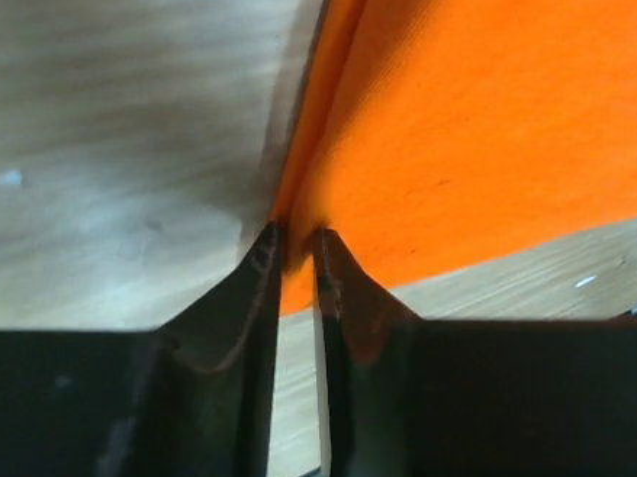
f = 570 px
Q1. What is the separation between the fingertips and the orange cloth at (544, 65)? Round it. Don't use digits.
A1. eight centimetres

